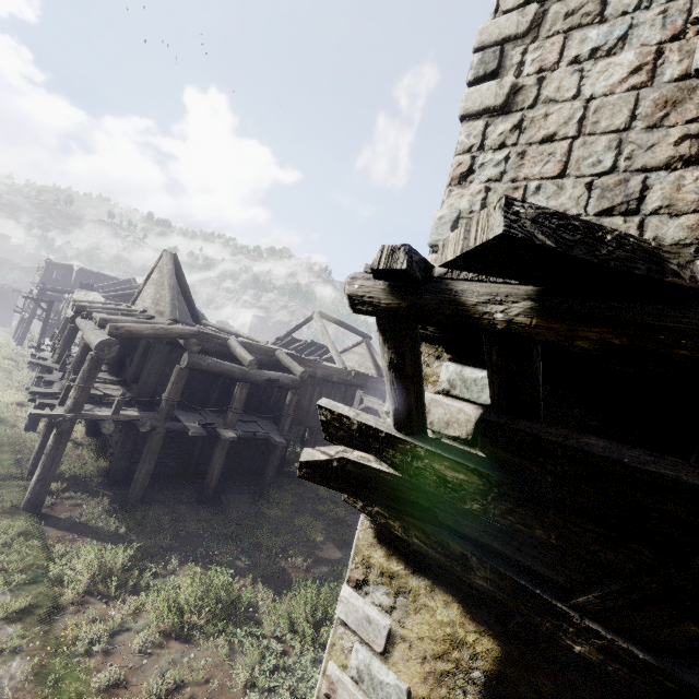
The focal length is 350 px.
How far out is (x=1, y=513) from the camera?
885 cm

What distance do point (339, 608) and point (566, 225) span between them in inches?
184

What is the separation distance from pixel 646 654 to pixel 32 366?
98.8 feet

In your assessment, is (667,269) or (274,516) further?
(274,516)

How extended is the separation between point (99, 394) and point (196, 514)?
17.2 ft

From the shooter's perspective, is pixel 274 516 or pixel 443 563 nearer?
pixel 443 563

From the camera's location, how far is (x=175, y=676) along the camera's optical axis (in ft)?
18.9

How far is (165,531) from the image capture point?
33.6 ft

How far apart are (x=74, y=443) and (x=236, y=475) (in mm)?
6672

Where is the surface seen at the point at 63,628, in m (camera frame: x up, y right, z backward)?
(-5.06, -5.18, -6.34)

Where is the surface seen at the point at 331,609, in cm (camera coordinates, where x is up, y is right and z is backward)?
(-571, -39, -766)

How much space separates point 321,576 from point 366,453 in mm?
8743

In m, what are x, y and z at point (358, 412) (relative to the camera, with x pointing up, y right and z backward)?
(-0.57, 0.08, -3.17)

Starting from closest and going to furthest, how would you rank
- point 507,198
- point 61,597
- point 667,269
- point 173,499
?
point 507,198, point 667,269, point 61,597, point 173,499

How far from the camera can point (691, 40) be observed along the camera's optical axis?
3.12m

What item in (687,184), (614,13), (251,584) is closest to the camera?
(687,184)

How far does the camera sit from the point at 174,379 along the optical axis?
11.3 m

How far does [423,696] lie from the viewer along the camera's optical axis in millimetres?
3508

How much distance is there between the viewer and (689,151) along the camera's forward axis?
3.01 metres

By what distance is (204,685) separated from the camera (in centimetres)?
583

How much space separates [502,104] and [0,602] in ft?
36.7

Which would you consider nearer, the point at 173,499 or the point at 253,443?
the point at 173,499

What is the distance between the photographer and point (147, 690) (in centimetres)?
550
